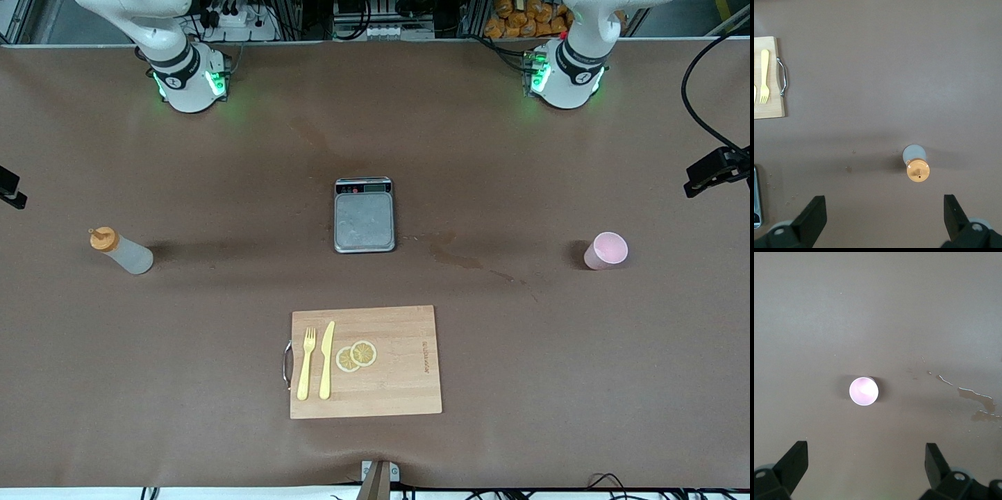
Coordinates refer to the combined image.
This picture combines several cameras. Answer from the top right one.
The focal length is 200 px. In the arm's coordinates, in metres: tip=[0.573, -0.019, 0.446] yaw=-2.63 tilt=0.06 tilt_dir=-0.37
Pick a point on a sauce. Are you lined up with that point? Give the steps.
Sauce: at (917, 165)
Where the gripper would land: (900, 134)
Error right in the picture: about 0.044 m
Error up in the picture: about -0.054 m
Picture right, in the arm's axes = (cos(yaw), sin(yaw)) = (cos(-2.63), sin(-2.63)) = (-0.872, -0.490)
Picture up, in the arm's axes = (-sin(yaw), cos(yaw)) = (0.490, -0.872)
Move = error right * picture right + error up * picture up = 0.044 * (-0.872, -0.490) + (-0.054) * (0.490, -0.872) = (-0.065, 0.026) m
New position = tip + move = (0.573, -0.019) + (-0.065, 0.026) = (0.508, 0.007) m
Length of the move = sqrt((-0.065)^2 + 0.026^2) = 0.070 m
Lined up (within 0.02 m)? 0.070 >= 0.02, so no
